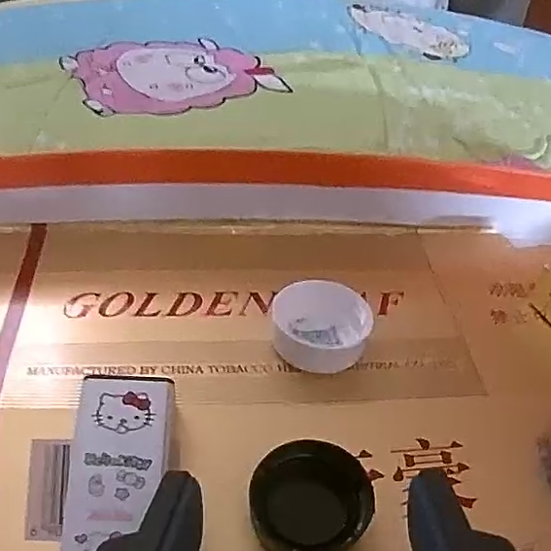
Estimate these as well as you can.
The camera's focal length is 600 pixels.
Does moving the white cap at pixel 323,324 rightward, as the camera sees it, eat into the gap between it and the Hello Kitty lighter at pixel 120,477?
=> no
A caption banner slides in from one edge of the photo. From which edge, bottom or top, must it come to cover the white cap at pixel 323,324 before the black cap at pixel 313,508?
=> top
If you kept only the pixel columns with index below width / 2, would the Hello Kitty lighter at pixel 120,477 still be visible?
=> yes
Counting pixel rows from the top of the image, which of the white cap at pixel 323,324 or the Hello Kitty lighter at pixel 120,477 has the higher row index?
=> the Hello Kitty lighter
